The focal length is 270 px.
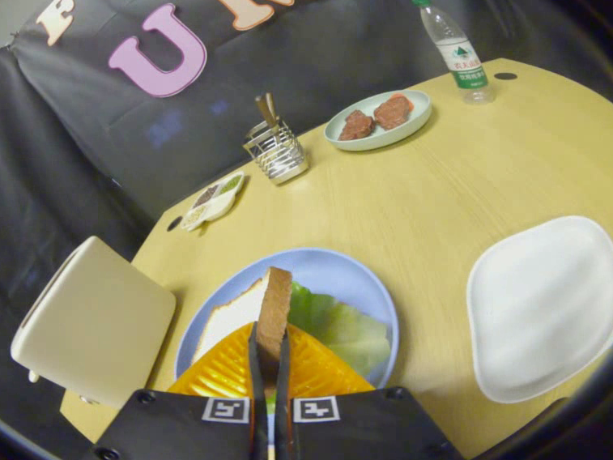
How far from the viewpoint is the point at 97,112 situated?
62.8cm

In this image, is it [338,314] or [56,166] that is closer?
[338,314]

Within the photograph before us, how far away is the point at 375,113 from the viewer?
18.12 inches

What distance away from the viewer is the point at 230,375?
3.46 inches

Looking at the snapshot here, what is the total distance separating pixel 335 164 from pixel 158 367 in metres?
0.446

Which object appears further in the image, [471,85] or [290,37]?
[290,37]

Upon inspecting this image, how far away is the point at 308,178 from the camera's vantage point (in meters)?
0.455

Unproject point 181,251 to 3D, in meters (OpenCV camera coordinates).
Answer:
(-0.250, 0.052, 0.493)

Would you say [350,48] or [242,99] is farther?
[242,99]

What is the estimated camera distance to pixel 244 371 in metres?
0.092

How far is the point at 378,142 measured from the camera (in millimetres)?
379

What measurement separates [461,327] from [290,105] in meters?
0.747

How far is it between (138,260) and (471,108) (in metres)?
0.852

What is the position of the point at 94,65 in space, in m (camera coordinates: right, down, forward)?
(-0.704, -0.658, 0.505)

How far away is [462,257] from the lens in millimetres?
199

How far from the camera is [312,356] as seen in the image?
109 mm

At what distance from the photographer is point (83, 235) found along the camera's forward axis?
25.08 inches

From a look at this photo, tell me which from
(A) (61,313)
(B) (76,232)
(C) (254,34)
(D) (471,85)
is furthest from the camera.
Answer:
(B) (76,232)

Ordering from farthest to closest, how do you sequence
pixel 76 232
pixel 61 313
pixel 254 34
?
pixel 76 232 → pixel 254 34 → pixel 61 313

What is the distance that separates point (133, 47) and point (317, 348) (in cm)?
98.3

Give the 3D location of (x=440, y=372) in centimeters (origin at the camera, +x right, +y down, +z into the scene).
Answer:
(9.4, 11.0, 13.8)

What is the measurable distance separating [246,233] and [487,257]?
1.114 feet

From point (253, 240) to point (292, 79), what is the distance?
1.857ft
